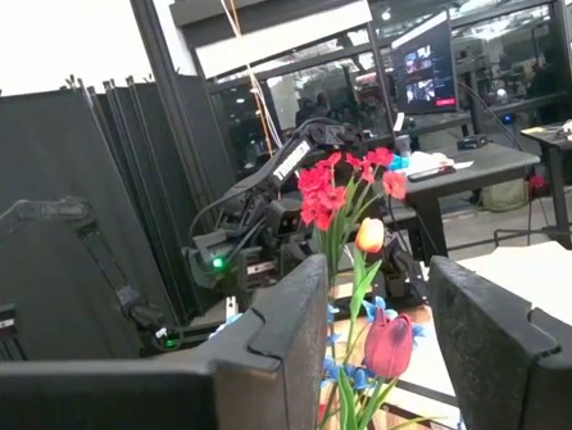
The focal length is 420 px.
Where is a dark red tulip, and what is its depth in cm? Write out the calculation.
Position in the image: (390, 339)
Opposite edges: (380, 375), (397, 317)
Size in pixels = √((397 - 380)² + (375 - 317)²) = 60 px
Actual size ≈ 4.3 cm
Depth = focal length · actual size / size in pixels = 420 · 4.3 / 60 = 30.1 cm
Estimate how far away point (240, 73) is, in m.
3.505
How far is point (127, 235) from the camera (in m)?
2.593
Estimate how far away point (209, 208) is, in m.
0.668
